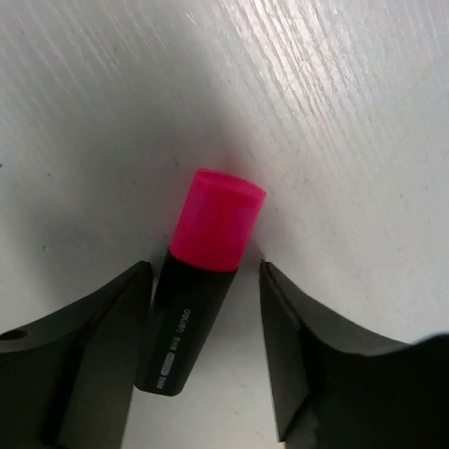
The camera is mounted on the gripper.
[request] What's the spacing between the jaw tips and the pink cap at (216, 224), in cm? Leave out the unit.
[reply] 3.3
